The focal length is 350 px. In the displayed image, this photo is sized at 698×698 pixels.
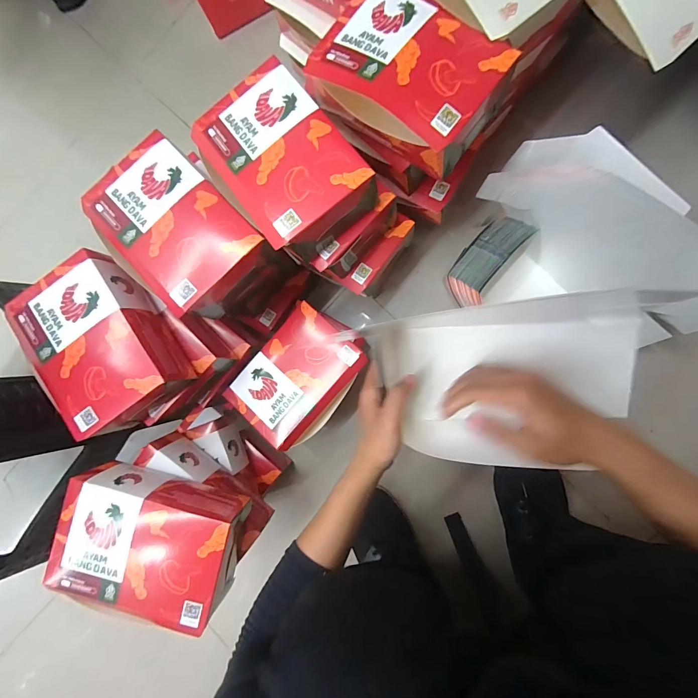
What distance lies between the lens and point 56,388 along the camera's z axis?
380mm

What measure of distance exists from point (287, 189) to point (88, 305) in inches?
9.41

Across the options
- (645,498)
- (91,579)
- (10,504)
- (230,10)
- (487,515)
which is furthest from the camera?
(10,504)

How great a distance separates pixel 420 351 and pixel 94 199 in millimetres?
382

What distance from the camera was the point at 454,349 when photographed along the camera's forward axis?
380 mm

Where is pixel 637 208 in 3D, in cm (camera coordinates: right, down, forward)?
(30.8, -15.0, 37.8)

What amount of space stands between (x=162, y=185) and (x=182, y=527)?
34.7 cm

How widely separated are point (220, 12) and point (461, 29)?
520mm

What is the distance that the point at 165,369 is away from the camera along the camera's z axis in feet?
1.22

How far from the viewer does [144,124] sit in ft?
2.19

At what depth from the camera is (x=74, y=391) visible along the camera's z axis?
0.37 metres

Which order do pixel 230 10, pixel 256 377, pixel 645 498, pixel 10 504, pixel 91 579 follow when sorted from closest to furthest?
1. pixel 645 498
2. pixel 91 579
3. pixel 256 377
4. pixel 230 10
5. pixel 10 504

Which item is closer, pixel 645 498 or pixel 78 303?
pixel 645 498

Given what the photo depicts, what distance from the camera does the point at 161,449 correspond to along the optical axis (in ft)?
1.41

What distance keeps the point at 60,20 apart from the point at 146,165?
711mm

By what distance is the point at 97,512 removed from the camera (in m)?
0.35

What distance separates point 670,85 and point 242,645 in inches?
35.73

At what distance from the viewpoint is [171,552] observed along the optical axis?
0.35 m

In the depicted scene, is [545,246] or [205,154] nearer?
[205,154]

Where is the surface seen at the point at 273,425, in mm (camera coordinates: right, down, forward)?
(-99, 100, 468)

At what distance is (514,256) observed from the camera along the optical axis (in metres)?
0.54

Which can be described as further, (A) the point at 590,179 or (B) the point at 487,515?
(B) the point at 487,515

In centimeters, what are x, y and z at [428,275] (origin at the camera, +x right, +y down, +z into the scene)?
(13.2, -12.1, 59.0)
